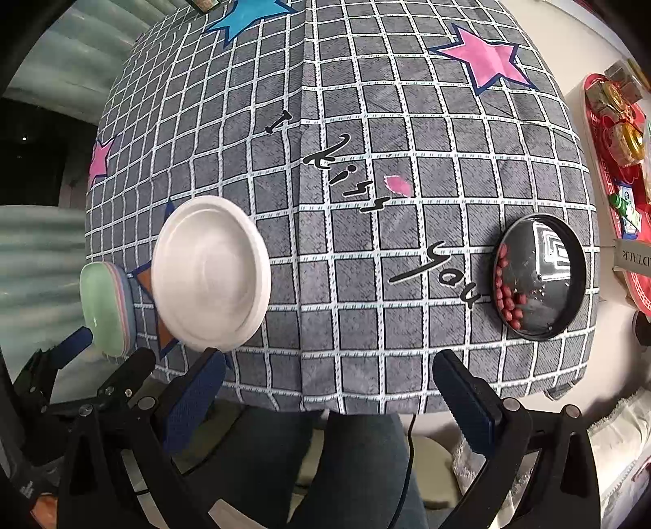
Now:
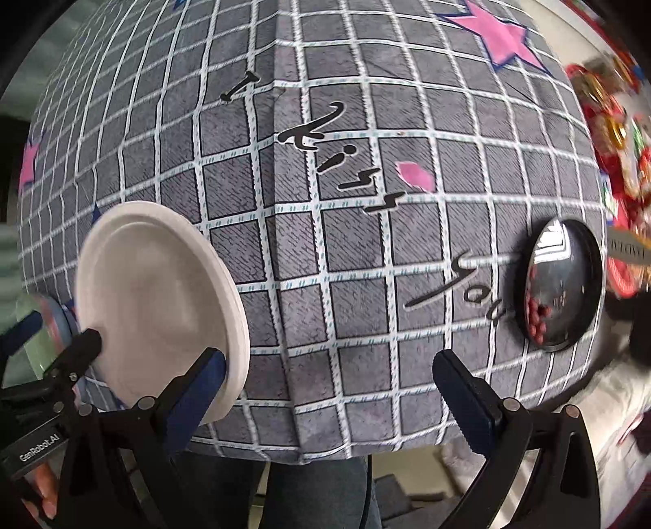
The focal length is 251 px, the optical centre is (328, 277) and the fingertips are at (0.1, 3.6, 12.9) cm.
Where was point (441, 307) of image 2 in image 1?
[418, 284]
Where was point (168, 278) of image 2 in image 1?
[223, 250]
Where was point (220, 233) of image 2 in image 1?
[263, 223]
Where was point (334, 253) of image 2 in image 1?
[338, 239]
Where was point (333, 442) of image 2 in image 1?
[327, 388]
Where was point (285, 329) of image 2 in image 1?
[301, 290]
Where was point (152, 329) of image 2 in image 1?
[208, 289]
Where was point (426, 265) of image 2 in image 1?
[406, 250]
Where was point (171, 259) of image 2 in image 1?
[227, 236]
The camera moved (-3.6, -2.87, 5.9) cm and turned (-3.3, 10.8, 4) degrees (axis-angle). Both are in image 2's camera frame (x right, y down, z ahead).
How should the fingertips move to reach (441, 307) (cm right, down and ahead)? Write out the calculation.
Match in image 1: (418, 284)
Lens distortion: small
Corrected for the turn = (418, 284) rotated by (3.3, -10.8, -4) degrees = (367, 265)
Shift in x = 367 - 441 = -74 px
Pixels from centre = 367 - 328 = 39 px
Depth = (focal length * move right - pixels from centre * move ahead) / shift = (251 * (-3.6) - 39 * 5.9) / (-74) = (-903.6 - 230.1) / (-74) = -1133.7 / (-74) = 15.3 cm
Right of the camera: about 7.5 cm
Down from the camera: about 2.0 cm
From the fingertips = (right, down, depth) - fingertips = (7.5, 2.0, 15.3) - (0.1, 3.6, 12.9) = (7.4, -1.6, 2.4) cm
Would closing now pinch that exact spot? no
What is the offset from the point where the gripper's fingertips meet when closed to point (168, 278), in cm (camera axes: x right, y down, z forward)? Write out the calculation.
Match in image 1: (223, 250)
Lens distortion: noticeable, but triangulation still works here
Corrected for the turn = (223, 250) rotated by (3.3, -10.8, -4) degrees = (158, 242)
Shift in y = 242 - 278 = -36 px
Pixels from centre = 242 - 277 = -35 px
Depth = (focal length * move down - pixels from centre * move ahead) / shift = (251 * (-2.87) - (-35) * 5.9) / (-36) = (-720.37 - (-206.5)) / (-36) = -513.87 / (-36) = 14.3 cm
Right of the camera: about -10.6 cm
Down from the camera: about 0.1 cm
From the fingertips = (right, down, depth) - fingertips = (-10.6, 0.1, 14.3) - (0.1, 3.6, 12.9) = (-10.7, -3.5, 1.4) cm
Would closing now pinch that exact spot? no
